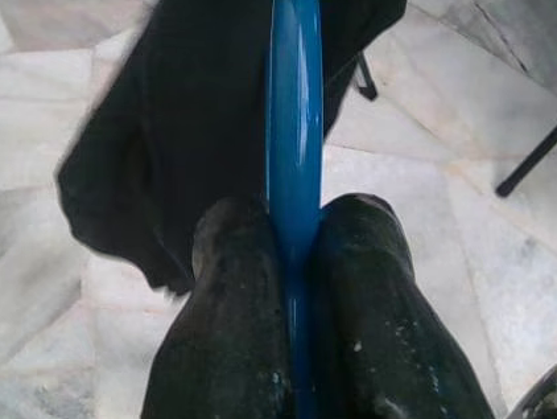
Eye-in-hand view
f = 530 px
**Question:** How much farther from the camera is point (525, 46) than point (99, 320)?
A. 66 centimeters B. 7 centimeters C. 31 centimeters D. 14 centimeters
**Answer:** C

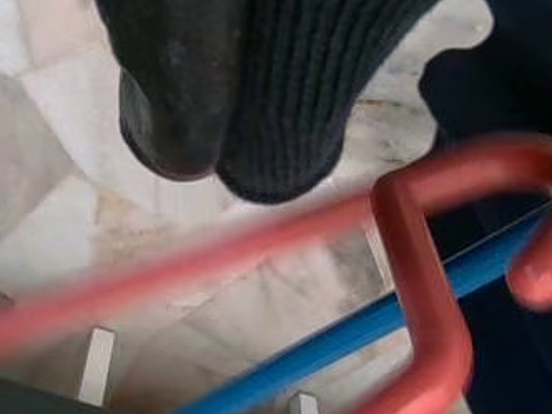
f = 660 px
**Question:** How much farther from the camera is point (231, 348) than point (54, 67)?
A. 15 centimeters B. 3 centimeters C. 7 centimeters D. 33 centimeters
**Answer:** D

